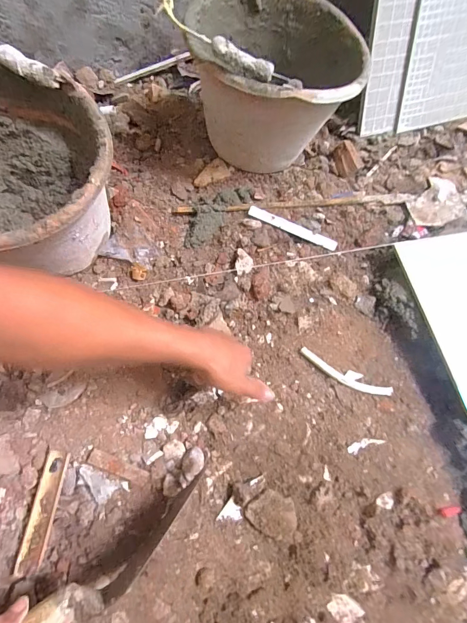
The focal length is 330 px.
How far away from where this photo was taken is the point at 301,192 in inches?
25.17

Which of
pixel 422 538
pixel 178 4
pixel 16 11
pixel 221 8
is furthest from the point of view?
pixel 16 11

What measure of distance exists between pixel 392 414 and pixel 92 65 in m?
0.942

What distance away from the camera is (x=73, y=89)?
428mm

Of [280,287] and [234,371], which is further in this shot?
[280,287]

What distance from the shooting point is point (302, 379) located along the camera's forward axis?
1.637 ft

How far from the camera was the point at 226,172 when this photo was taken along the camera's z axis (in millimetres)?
635

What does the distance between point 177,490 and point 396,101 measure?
2.609ft

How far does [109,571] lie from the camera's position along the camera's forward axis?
0.395 m

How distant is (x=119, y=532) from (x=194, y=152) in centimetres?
64.4

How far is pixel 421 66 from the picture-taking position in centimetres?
62.0

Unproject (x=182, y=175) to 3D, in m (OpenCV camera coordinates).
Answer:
(-0.099, -0.263, 0.634)

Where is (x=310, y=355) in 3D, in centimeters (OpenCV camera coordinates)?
(12.0, 6.9, 51.2)

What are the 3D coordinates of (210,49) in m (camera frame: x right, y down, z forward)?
(-0.030, -0.343, 0.429)

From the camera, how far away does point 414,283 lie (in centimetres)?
56.9

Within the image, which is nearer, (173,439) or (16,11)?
(173,439)

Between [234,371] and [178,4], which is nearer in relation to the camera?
[234,371]

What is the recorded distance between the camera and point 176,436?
0.469 m

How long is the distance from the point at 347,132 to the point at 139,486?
2.452 ft

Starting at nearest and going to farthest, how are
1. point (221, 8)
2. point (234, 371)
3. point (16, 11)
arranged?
point (234, 371), point (221, 8), point (16, 11)

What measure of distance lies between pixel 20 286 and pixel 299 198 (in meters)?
0.529

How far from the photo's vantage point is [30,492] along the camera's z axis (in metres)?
0.434

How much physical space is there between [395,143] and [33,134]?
671 millimetres
